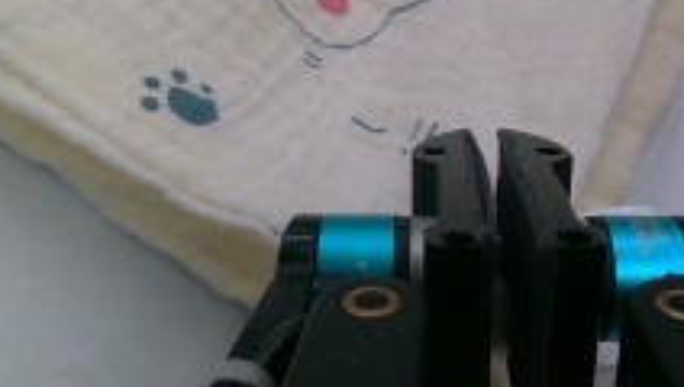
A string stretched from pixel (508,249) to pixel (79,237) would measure 9 cm.
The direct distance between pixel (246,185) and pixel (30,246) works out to 5 cm.
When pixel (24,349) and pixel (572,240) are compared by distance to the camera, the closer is pixel (572,240).
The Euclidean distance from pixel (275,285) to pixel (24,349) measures 6 cm.
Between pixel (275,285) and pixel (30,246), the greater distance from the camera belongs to pixel (30,246).
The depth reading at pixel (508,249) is 9 cm.
